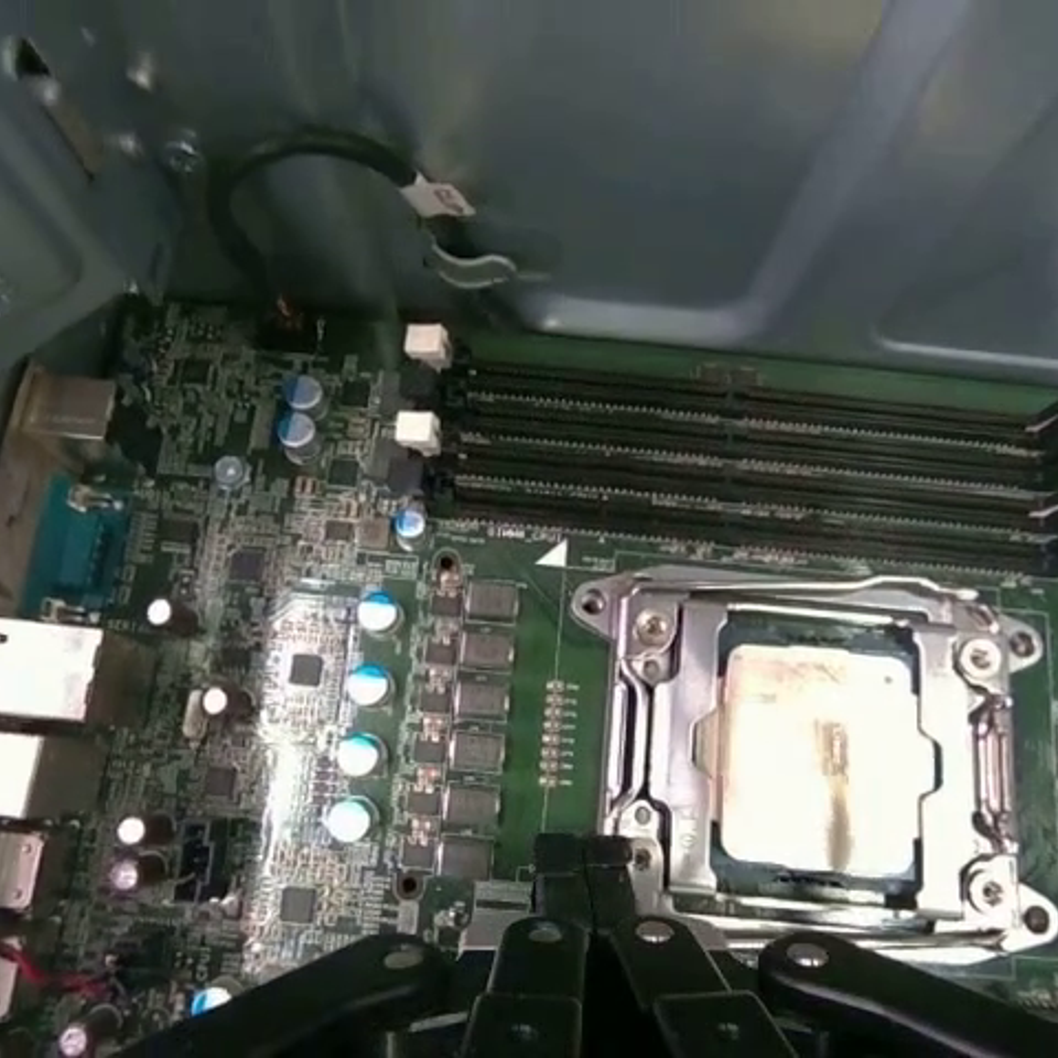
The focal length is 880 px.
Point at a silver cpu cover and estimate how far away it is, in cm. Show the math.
Position in the image: (816, 781)
Opposite edges: (606, 755), (1013, 775)
Size in the image = sqrt((1013 - 606)**2 + (775 - 755)**2) = 407 px
True size ~ 8.4 cm
Depth = focal length * true size / size in the image = 880 * 8.4 / 407 = 18.2 cm
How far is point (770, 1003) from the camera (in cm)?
10.5
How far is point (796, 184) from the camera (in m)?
0.153
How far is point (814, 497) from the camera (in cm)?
19.5
